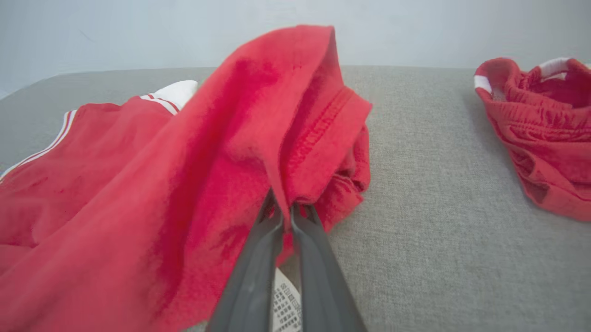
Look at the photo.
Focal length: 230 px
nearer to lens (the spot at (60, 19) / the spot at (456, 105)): the spot at (456, 105)
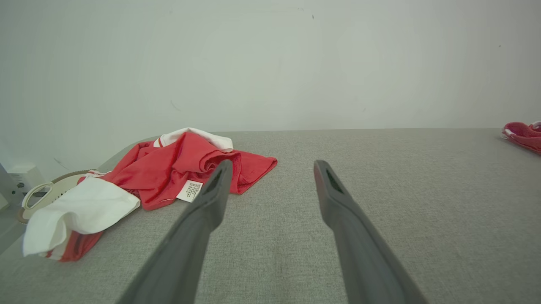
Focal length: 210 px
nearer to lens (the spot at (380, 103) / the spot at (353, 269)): the spot at (353, 269)
